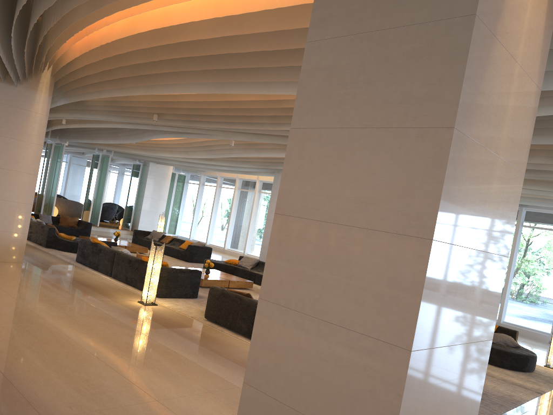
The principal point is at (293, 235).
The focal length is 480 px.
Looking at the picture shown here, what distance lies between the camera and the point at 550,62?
4249 mm

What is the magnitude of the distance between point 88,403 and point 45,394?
39cm

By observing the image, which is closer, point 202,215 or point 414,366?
point 414,366

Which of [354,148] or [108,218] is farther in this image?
[108,218]

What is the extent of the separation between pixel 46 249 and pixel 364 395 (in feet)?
39.1

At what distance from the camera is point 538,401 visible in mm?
6790

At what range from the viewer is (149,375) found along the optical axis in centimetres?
501

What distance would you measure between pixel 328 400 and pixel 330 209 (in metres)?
1.21

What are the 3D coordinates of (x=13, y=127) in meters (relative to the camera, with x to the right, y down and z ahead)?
(-5.59, -2.15, 9.56)

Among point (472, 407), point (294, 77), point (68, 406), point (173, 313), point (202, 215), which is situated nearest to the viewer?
point (472, 407)

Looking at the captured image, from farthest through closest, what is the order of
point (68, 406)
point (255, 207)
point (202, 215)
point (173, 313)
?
point (202, 215) > point (255, 207) > point (173, 313) > point (68, 406)

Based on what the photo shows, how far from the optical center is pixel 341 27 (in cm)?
324

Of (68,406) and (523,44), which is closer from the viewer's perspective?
(523,44)

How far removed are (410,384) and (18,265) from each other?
9457mm

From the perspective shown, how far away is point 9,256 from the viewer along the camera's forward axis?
985 centimetres

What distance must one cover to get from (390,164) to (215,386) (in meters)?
3.29

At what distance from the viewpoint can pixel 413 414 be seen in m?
2.78

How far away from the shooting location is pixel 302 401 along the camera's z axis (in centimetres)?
311

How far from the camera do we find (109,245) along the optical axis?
11.9 m

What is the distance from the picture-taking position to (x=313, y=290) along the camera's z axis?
3.15 m

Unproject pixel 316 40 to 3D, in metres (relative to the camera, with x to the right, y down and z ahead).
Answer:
(0.16, -1.38, 3.38)

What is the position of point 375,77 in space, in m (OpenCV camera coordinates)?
(0.52, -0.99, 3.01)

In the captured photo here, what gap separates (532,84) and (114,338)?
5323 mm
